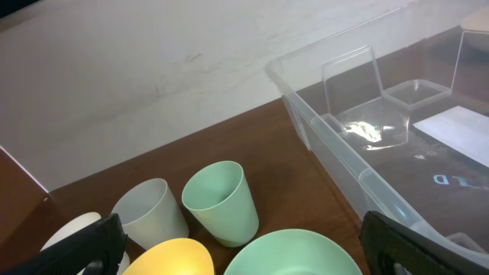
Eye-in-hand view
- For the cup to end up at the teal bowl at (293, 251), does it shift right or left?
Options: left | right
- right
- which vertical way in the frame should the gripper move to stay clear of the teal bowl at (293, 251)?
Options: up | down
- up
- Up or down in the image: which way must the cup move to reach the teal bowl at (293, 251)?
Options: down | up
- down
